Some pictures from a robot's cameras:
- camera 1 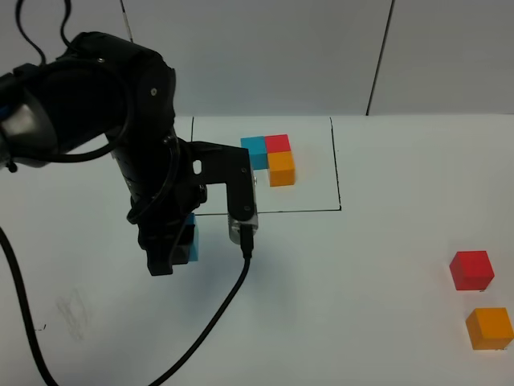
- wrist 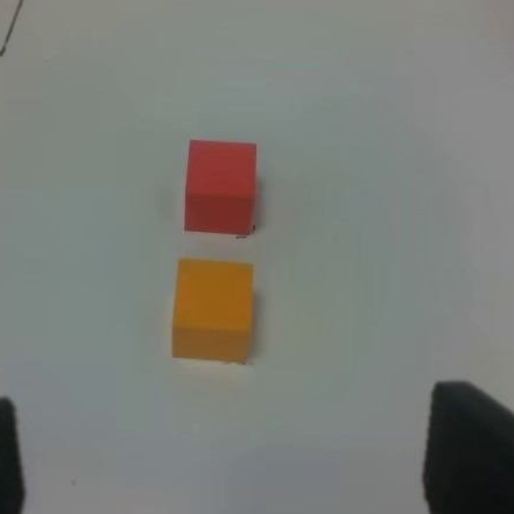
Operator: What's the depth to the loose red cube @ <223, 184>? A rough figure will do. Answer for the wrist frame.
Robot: Approx. 16 inches
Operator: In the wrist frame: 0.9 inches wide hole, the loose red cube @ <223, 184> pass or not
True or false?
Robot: False
